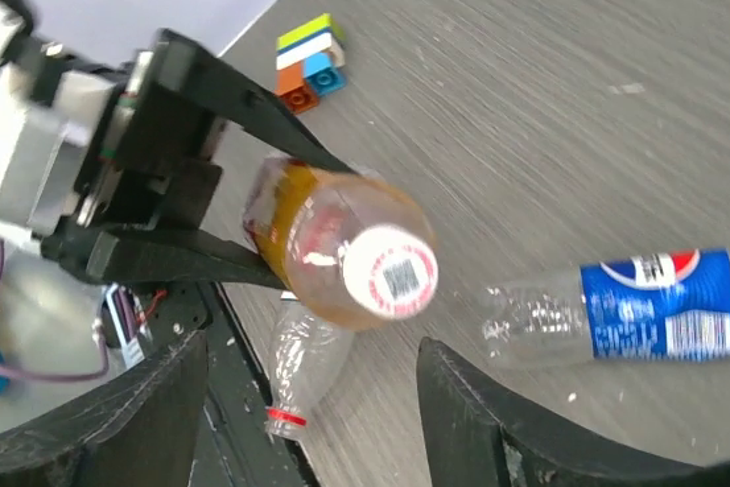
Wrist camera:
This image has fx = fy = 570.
(1) Moving straight at a fixed speed, which of the gold-labelled bottle at pixel (338, 227) or the Pepsi bottle at pixel (700, 305) would take the camera fewer seconds to touch?
Solution: the gold-labelled bottle
(2) If you stood behind the camera looking the way it points, which hand would be on the side of the Pepsi bottle at pixel (700, 305): right or left?
Solution: right
(3) When the white cap at pixel (388, 259) is pulled away from the Pepsi bottle at pixel (700, 305), which side of the white cap at pixel (388, 259) goes last, right or left?
Solution: right
(4) To touch the Pepsi bottle at pixel (700, 305), would the camera have to travel farther than the gold-labelled bottle at pixel (338, 227) is from it?
Solution: yes
